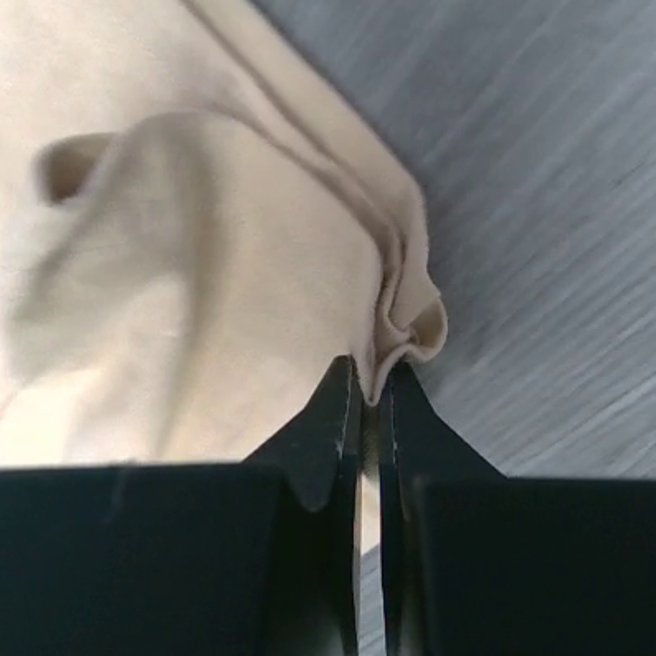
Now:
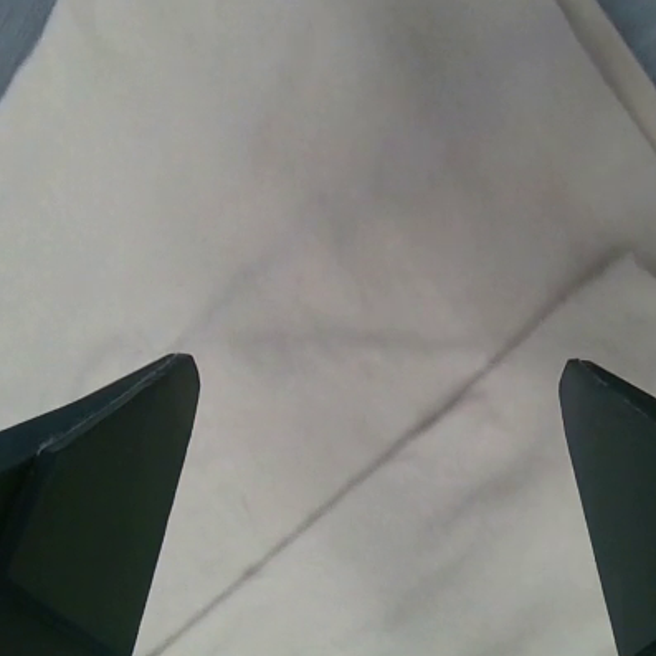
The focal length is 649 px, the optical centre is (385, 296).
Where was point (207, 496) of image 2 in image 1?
out of view
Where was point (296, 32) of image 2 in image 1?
out of view
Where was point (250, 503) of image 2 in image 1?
hidden
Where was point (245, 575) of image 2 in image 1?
hidden
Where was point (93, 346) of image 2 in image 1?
out of view
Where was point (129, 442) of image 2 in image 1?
on the gripper
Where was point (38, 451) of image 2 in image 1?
on the gripper
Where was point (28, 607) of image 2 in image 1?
on the gripper
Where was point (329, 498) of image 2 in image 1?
hidden
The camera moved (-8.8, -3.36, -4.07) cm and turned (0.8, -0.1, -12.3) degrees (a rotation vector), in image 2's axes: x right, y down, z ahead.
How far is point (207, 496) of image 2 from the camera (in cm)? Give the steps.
Same point in image 1: out of view, so can't triangulate
Depth by eye ≈ 28.3 cm
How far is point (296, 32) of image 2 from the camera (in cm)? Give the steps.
Same point in image 1: out of view, so can't triangulate
Depth by eye ≈ 19.3 cm
